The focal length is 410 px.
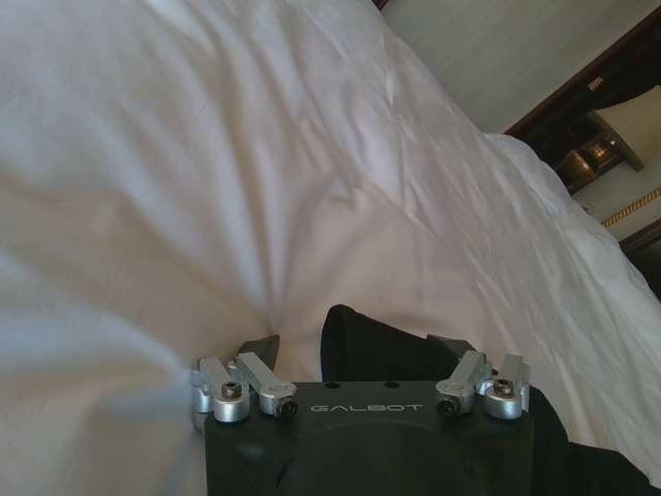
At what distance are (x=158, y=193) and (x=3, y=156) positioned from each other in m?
0.06

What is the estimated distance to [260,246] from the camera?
20.7 centimetres

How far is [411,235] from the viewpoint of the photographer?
326 mm

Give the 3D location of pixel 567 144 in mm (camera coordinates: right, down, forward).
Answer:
(1997, -941, 3449)

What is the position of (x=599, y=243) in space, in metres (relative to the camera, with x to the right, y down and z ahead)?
(0.755, -0.032, 1.147)

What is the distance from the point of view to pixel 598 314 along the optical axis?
0.83 metres

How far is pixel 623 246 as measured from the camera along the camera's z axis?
208.8 centimetres

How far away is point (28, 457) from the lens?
0.10 m

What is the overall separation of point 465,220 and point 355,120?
19.8 cm

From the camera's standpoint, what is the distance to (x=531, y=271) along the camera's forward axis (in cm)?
62.8

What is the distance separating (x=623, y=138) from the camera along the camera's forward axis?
2138mm

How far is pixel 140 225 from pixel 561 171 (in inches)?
108.50

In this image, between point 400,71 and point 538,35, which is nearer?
point 400,71

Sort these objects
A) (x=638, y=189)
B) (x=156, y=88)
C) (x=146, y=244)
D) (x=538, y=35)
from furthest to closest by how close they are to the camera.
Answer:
(x=538, y=35)
(x=638, y=189)
(x=156, y=88)
(x=146, y=244)

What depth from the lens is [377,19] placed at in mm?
1130

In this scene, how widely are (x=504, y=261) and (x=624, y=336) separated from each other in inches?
19.90

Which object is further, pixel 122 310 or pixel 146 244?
pixel 146 244

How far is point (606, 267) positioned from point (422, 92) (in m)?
0.67

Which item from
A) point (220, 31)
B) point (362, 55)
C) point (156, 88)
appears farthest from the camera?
point (362, 55)

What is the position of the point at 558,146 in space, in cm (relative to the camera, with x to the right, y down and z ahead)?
(193.0, -92.9, 347.3)

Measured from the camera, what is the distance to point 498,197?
2.557 feet

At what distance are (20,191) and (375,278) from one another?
7.31 inches

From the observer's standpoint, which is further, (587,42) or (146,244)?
(587,42)
